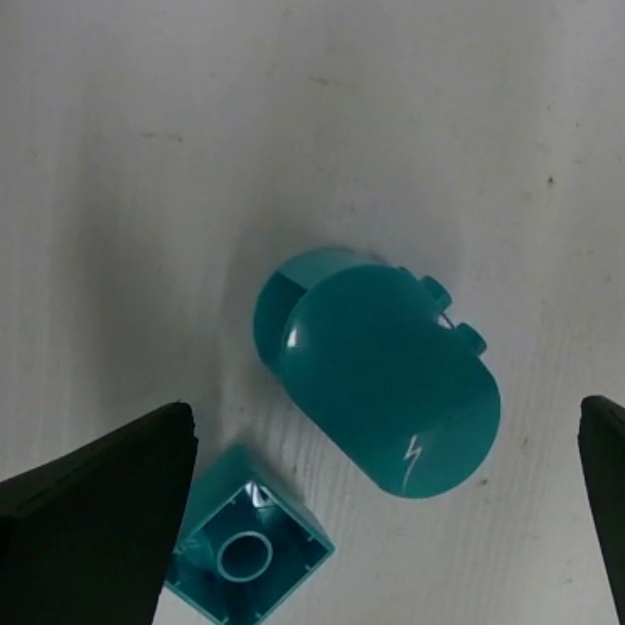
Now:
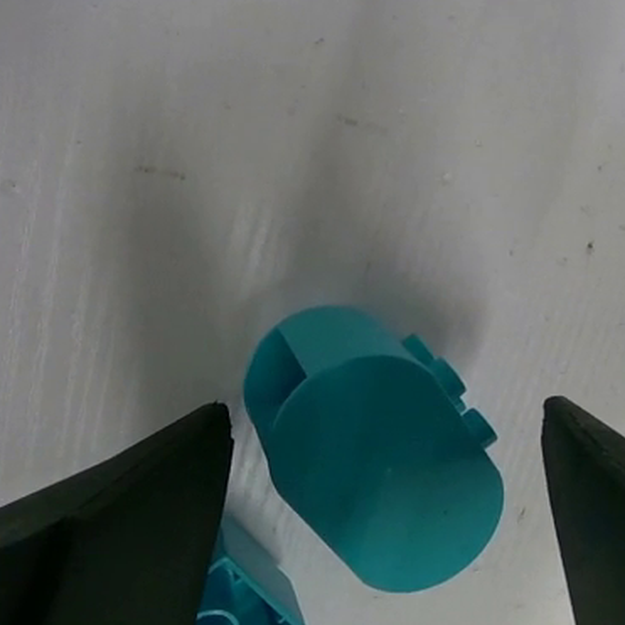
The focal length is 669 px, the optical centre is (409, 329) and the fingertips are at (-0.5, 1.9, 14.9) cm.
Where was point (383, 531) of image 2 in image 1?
[394, 439]
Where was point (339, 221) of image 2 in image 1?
[321, 171]
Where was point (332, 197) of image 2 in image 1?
[312, 150]
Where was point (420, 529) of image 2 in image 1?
[427, 434]
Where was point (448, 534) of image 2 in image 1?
[454, 439]
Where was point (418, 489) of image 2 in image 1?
[421, 395]
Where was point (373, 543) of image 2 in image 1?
[386, 451]
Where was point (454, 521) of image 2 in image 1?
[457, 426]
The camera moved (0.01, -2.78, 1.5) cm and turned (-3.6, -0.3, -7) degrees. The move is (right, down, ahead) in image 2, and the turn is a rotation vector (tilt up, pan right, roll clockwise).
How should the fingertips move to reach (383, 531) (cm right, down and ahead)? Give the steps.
In image 1: (394, 439)
Lens distortion: small
Corrected for the turn = (394, 439) rotated by (3.6, 0.3, 7) degrees = (387, 394)
Parallax in y = 394 − 531 = -137 px
Pixels from centre = 394 − 329 = 65 px
Depth = (focal length × move down − pixels from centre × move ahead) / parallax = (669 × (-2.78) − 65 × 1.5) / (-137) = (-1859.82 − 97.5) / (-137) = -1957.32 / (-137) = 14.3 cm
Right of the camera = (x − centre x) × depth / focal length = (383 − 409) × 14.3 / 669 = -0.6 cm
Down from the camera = (y − centre y) × depth / focal length = (531 − 329) × 14.3 / 669 = 4.3 cm
Offset = (right, down, depth) − fingertips = (-0.6, 4.3, 14.3) − (-0.5, 1.9, 14.9) = (-0.1, 2.4, -0.6) cm
Is that point where the fingertips would close? maybe
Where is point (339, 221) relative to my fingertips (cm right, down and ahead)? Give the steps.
In image 1: (321, 171)
Lens distortion: small
Corrected for the turn = (321, 171) rotated by (3.6, 0.3, 7) degrees = (346, 117)
Parallax in y = 117 − 221 = -104 px
Pixels from centre = 117 − 329 = -212 px
Depth = (focal length × move down − pixels from centre × move ahead) / parallax = (669 × (-2.78) − (-212) × 1.5) / (-104) = (-1859.82 − (-318)) / (-104) = -1541.82 / (-104) = 14.8 cm
Right of the camera = (x − centre x) × depth / focal length = (339 − 409) × 14.8 / 669 = -1.5 cm
Down from the camera = (y − centre y) × depth / focal length = (221 − 329) × 14.8 / 669 = -2.4 cm
Offset = (right, down, depth) − fingertips = (-1.5, -2.4, 14.8) − (-0.5, 1.9, 14.9) = (-1.0, -4.3, -0.1) cm
Is that point where the fingertips would close? no
